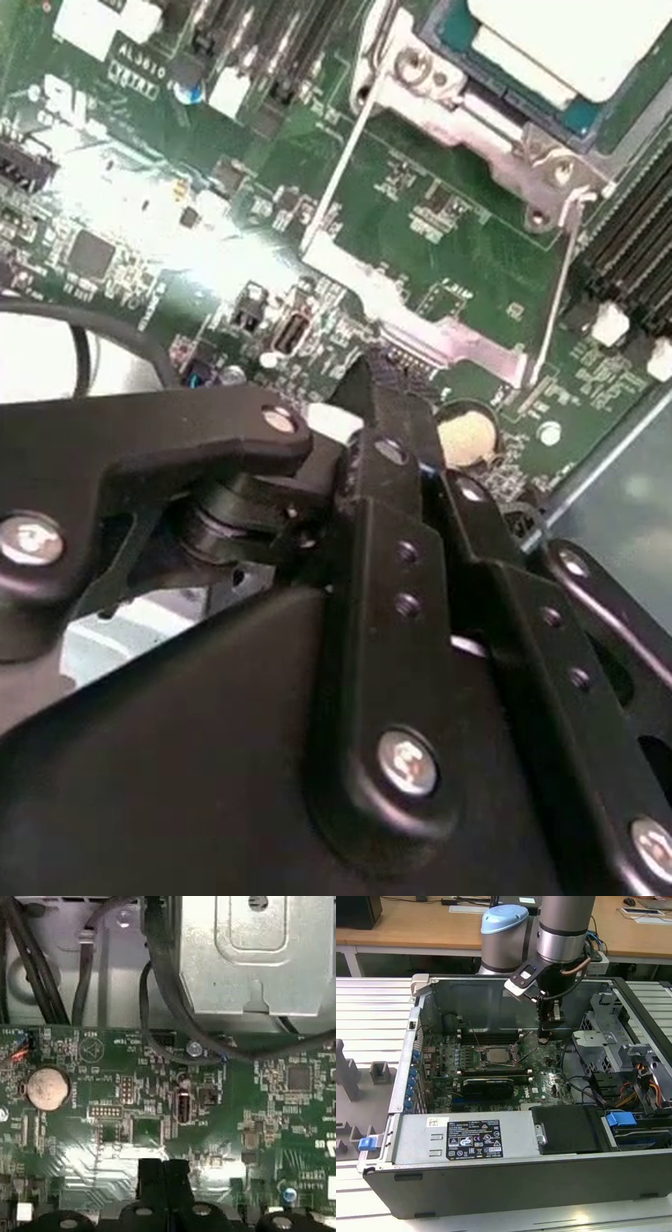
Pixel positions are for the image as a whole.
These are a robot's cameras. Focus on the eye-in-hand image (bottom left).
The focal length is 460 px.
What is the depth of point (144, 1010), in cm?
22.9
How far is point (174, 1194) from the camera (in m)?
0.12
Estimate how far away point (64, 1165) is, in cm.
22.4
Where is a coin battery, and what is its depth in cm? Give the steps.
Position in the image: (49, 1087)
Edges: (32, 1104), (63, 1072)
Size in pixels = sqrt((63 - 32)^2 + (1104 - 1072)^2) = 45 px
Physical size: about 2.1 cm
Distance = focal length * physical size / size in pixels = 460 * 2.1 / 45 = 21.5 cm
